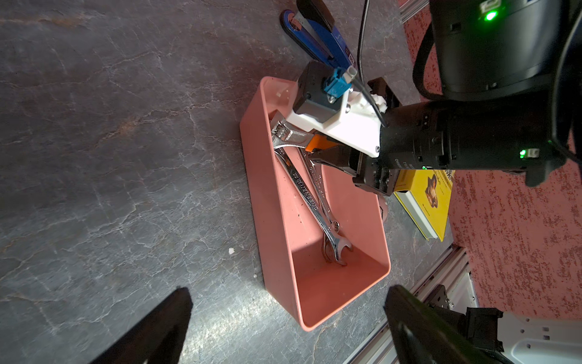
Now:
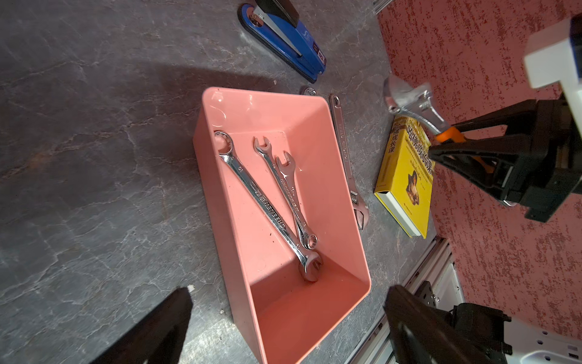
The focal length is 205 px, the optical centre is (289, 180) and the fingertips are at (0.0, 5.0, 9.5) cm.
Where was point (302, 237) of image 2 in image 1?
[328, 221]
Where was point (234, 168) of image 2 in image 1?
[278, 152]
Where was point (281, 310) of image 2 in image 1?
[307, 282]
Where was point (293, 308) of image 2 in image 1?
[318, 282]
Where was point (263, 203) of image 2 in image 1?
[299, 185]
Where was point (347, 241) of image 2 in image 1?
[370, 230]
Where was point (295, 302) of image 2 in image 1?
[319, 278]
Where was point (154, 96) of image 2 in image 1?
[211, 84]
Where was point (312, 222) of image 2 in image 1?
[335, 209]
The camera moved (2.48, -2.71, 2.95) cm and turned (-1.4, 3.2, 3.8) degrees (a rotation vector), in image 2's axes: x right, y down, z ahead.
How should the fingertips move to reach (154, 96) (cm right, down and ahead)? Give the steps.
Same point in image 1: (211, 84)
Lens distortion: small
Without the rotation = (211, 84) rotated by (1.4, -3.2, -3.8) degrees = (190, 81)
Shift in x = 190 - 154 = 36 px
Pixels from centre = 190 - 289 = -99 px
Depth = (focal length · move right - pixels from centre · move ahead) / shift = (205 · 2.48 - (-99) · 2.95) / 36 = (508.4 - (-292.05)) / 36 = 800.45 / 36 = 22.2 cm
Right of the camera ≈ -14.6 cm
Down from the camera ≈ -8.6 cm
From the fingertips = (right, down, depth) - fingertips = (-14.6, -8.6, 22.2) - (0.0, 5.0, 9.5) = (-14.6, -13.6, 12.7) cm
Between the fingers? no
